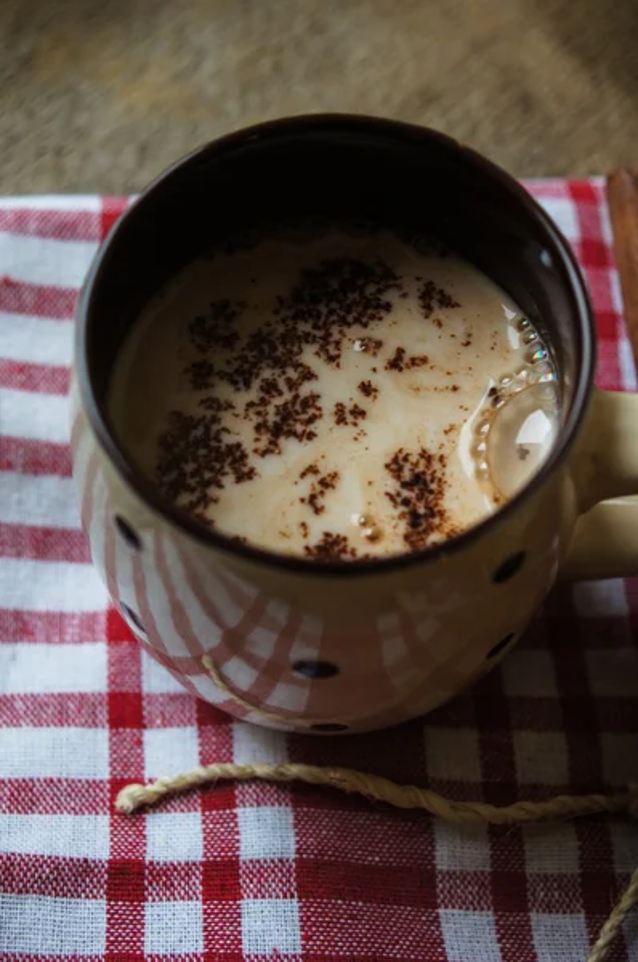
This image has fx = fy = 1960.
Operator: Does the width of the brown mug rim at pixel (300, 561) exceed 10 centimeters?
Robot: No.
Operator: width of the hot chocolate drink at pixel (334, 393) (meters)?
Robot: 0.079
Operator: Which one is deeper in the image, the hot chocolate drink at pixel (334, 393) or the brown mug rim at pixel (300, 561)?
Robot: hot chocolate drink
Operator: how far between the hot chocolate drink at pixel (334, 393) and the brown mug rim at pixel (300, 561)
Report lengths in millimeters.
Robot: 58
